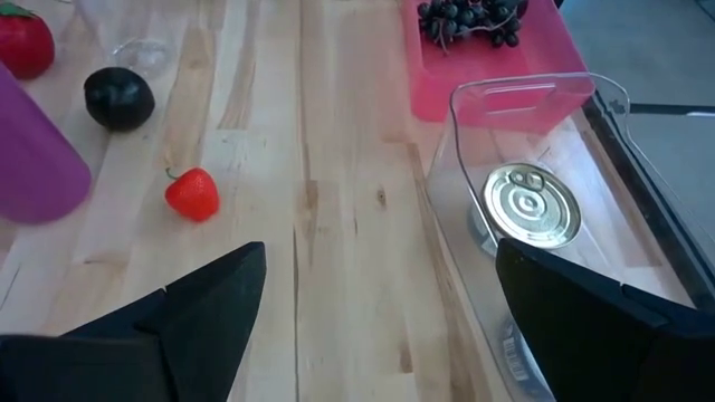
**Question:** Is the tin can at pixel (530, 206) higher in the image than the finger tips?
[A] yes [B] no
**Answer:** [A]

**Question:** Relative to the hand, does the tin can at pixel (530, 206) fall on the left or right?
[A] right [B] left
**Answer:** [A]

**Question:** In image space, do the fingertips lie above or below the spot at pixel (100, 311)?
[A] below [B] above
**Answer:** [B]

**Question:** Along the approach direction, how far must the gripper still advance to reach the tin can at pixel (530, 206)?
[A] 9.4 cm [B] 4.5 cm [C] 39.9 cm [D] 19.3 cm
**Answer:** [D]

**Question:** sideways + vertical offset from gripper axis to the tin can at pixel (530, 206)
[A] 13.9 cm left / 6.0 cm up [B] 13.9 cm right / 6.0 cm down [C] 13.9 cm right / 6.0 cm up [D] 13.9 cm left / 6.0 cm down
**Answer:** [B]

